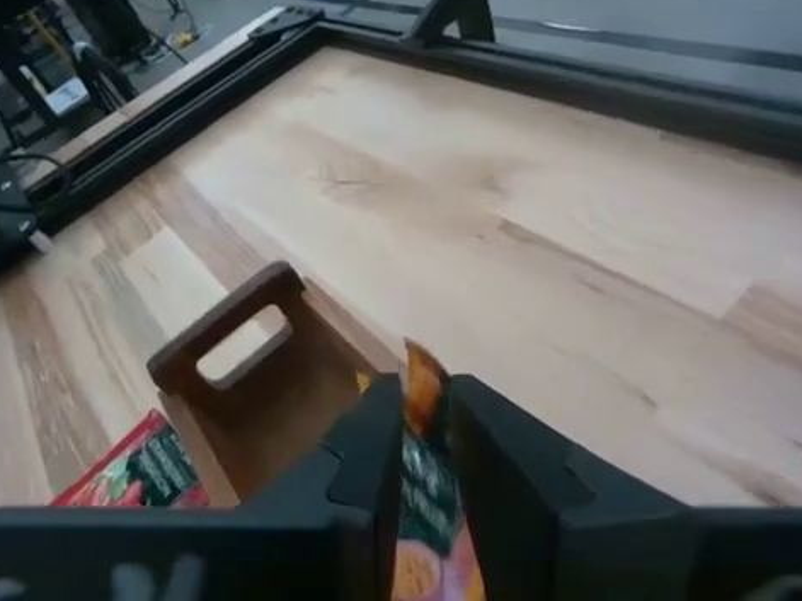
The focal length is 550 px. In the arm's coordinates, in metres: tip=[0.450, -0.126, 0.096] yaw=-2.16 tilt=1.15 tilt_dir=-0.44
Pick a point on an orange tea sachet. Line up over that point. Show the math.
Orange tea sachet: pixel (421, 435)
Going straight down, the gripper lands at: (506, 569)
Offset right in the image ≈ -0.011 m
Offset up in the image ≈ 0.015 m
Image right, in the arm's axes = (cos(yaw), sin(yaw)) = (cos(-2.16), sin(-2.16)) = (-0.556, -0.831)
Image up, in the arm's axes = (-sin(yaw), cos(yaw)) = (0.831, -0.556)
Move = offset right × image right + offset up × image up = -0.011 × (-0.556, -0.831) + 0.015 × (0.831, -0.556) = (0.019, 0.001) m
New position = tip + move = (0.450, -0.126) + (0.019, 0.001) = (0.469, -0.125) m
Distance to move = √(0.019² + 0.001²) = 0.019 m
Lined up before moving (within 0.02 m)? 0.019 < 0.02, so yes
